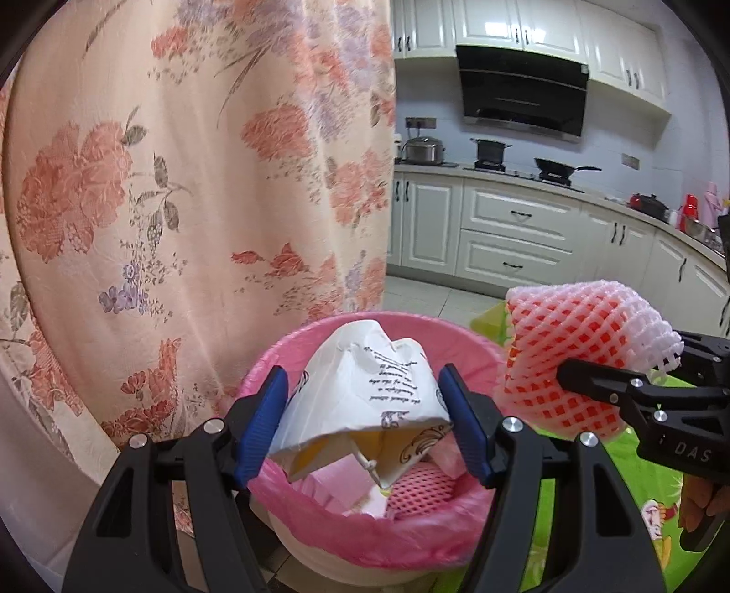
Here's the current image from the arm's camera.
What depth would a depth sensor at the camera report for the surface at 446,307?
roughly 65.6 inches
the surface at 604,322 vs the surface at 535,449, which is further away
the surface at 604,322
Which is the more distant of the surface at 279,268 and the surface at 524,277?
the surface at 524,277
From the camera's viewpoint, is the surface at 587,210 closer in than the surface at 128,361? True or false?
false
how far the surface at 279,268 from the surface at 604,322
roughly 12.8 inches
